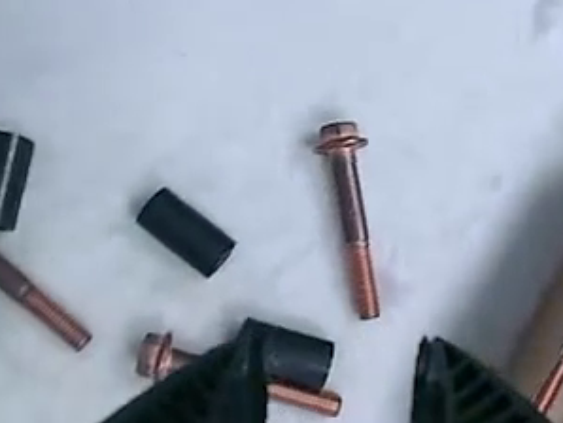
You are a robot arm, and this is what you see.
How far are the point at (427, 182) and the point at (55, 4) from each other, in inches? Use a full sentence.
From the point at (427, 182) to the point at (55, 4) it is 6 inches.
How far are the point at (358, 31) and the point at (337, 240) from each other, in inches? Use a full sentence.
From the point at (358, 31) to the point at (337, 240) it is 3 inches.
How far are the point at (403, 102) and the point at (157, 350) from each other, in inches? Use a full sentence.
From the point at (403, 102) to the point at (157, 350) it is 5 inches.
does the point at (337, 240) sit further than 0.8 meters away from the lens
no
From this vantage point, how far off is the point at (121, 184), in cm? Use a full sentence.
Relative to the camera, the point at (121, 184) sits at a depth of 31 centimeters.
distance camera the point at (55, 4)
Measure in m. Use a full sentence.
The range from the camera to the point at (55, 4) is 0.32 meters.
